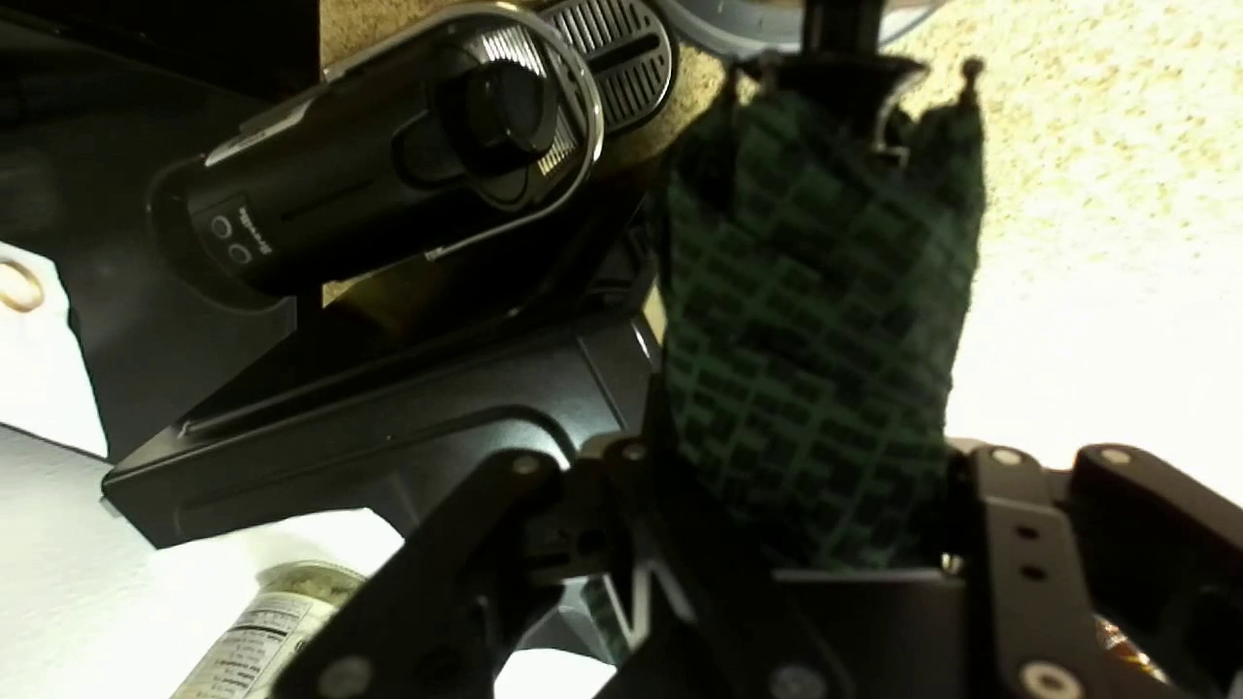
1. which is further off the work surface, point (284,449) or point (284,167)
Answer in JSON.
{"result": "point (284,449)"}
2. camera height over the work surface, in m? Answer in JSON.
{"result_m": 0.551}
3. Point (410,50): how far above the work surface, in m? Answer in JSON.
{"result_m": 0.208}
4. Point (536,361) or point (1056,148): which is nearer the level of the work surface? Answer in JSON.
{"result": "point (1056,148)"}
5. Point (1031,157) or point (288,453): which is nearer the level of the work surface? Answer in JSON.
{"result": "point (1031,157)"}
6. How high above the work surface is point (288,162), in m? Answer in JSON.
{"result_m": 0.240}
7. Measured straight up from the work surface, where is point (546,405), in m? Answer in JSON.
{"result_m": 0.308}
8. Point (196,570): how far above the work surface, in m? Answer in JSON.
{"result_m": 0.318}
